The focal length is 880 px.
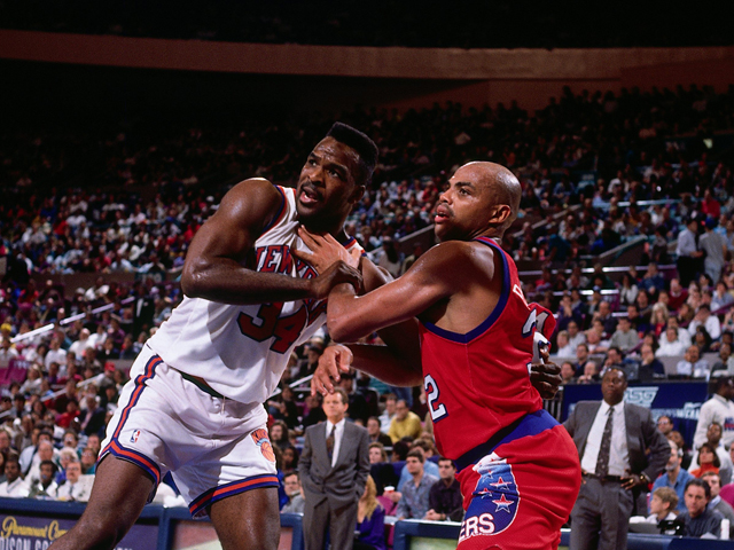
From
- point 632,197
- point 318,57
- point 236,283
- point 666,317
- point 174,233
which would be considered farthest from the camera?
point 318,57

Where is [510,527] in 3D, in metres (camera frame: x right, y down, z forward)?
(0.47, 0.82, 2.87)

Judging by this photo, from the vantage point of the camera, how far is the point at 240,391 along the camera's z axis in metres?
3.65

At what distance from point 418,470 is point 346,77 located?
1916 cm

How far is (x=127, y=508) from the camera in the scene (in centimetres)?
338

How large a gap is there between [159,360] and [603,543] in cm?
465

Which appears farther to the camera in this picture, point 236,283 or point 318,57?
point 318,57

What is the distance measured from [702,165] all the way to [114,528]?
51.2 ft

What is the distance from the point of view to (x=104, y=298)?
18359mm

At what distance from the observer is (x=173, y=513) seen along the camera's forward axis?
6.85 meters

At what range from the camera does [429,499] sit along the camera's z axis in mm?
8648

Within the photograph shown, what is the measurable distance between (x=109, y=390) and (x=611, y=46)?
17.3m

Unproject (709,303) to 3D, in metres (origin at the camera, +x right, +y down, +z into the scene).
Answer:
(4.53, 0.37, 11.69)

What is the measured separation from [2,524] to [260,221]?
5500 millimetres

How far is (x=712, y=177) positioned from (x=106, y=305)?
12159 mm

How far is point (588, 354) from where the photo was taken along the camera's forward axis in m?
11.4

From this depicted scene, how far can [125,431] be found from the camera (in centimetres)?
353

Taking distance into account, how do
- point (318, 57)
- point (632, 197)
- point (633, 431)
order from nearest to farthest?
point (633, 431), point (632, 197), point (318, 57)

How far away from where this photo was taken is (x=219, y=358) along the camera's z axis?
366cm

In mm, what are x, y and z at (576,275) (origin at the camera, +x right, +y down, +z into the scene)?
(3285, 9, 13875)

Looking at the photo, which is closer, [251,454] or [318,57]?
[251,454]

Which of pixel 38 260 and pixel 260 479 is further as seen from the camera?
pixel 38 260

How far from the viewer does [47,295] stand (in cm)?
1950
